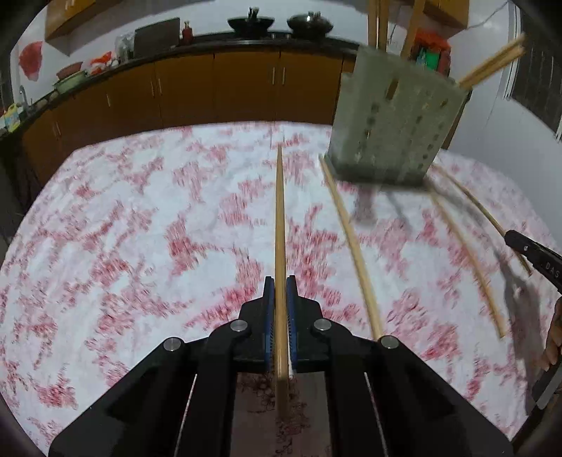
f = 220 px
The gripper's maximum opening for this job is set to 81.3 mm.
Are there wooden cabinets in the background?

Yes, there are wooden cabinets in the background.

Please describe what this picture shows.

The picture shows slender wooden sticks lying on a cloth with a red floral pattern beside a grey-green container holding more sticks, with dark gripper fingers in the foreground and kitchen cabinets behind.

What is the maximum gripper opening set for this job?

81.3 mm

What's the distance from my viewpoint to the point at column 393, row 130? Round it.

About 18 cm.

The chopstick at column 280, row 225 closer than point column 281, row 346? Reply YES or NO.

NO.

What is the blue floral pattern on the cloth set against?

The floral pattern is red, on white.

